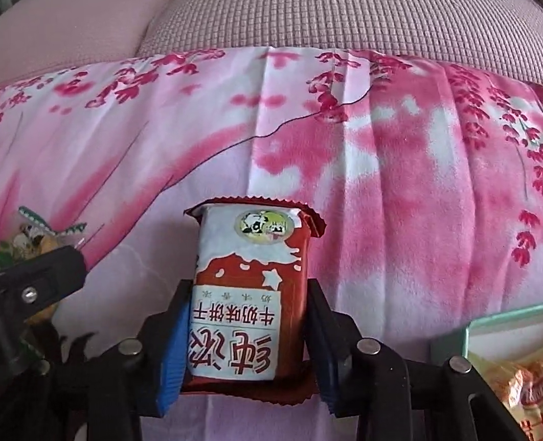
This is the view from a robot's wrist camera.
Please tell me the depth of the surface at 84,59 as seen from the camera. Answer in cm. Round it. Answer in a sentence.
The estimated depth of the surface at 84,59 from the camera is 27cm.

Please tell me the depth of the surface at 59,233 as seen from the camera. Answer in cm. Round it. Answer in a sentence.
The estimated depth of the surface at 59,233 from the camera is 14cm.

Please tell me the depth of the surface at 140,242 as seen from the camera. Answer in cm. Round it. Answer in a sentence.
The estimated depth of the surface at 140,242 from the camera is 14cm.

